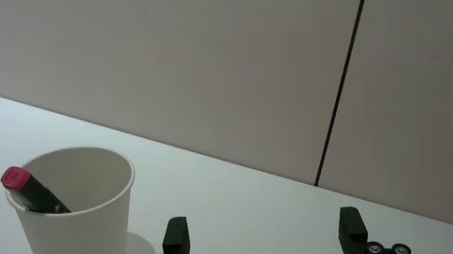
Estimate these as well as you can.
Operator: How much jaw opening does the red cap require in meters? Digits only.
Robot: 0.017
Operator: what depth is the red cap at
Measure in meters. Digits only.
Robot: 0.273
